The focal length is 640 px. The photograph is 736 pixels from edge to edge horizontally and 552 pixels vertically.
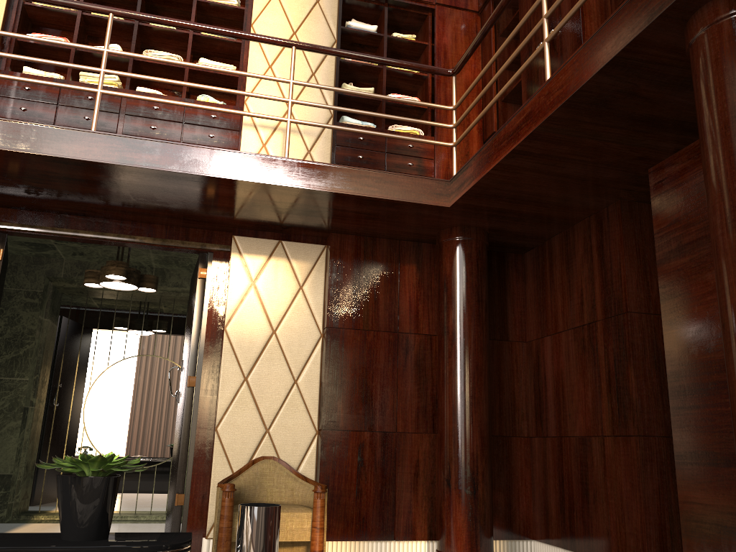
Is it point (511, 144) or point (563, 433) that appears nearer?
point (511, 144)

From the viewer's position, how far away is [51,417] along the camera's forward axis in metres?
5.18

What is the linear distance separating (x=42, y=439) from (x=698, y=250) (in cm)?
494

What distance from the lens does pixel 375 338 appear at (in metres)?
3.95

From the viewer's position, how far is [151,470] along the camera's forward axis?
5.28m

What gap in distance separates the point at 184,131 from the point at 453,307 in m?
2.06

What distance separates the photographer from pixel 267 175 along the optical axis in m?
3.34

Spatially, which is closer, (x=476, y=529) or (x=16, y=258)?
(x=476, y=529)

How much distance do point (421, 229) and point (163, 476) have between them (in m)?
3.12

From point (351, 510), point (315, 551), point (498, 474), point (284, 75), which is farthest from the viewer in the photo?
point (284, 75)

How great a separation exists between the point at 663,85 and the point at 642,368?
57.2 inches

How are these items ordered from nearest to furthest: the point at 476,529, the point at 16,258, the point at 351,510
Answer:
the point at 476,529 → the point at 351,510 → the point at 16,258

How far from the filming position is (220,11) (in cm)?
457

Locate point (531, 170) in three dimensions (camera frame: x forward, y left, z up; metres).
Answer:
(3.07, -0.79, 0.51)

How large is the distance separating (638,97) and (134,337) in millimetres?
4493

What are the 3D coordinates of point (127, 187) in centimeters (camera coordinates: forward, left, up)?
(343, 129, 47)

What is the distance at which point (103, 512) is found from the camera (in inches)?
59.7

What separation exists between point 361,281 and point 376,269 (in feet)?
0.42

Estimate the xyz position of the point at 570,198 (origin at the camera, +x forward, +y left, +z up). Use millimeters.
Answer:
(3387, -1075, 414)

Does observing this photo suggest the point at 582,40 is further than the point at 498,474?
No

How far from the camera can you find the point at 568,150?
2.86 m

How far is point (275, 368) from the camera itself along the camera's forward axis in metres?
3.84

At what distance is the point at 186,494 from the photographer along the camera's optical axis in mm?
3685
